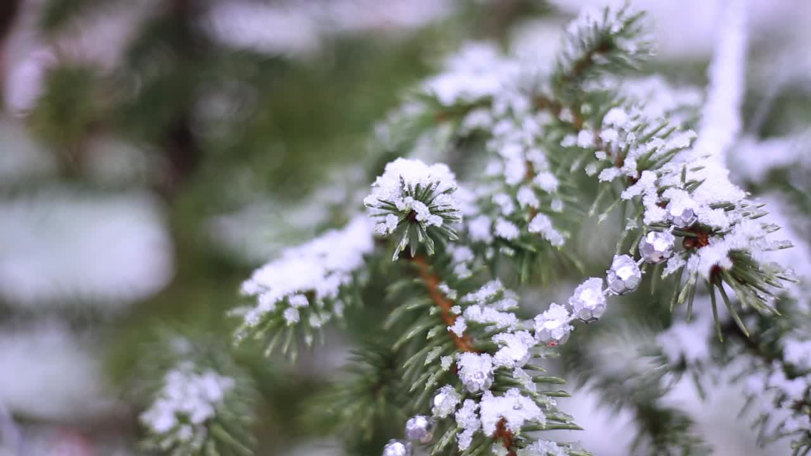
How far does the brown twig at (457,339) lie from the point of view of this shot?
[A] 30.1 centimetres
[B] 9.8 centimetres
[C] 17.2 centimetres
C
